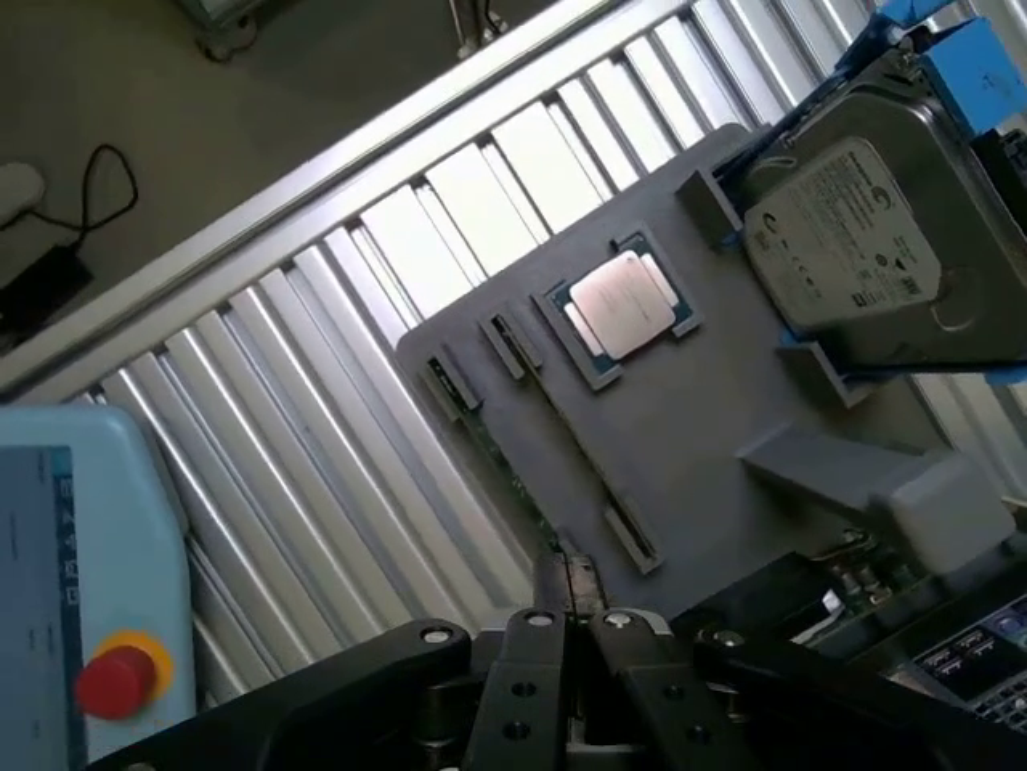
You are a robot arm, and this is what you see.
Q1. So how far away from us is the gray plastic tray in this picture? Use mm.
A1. 318

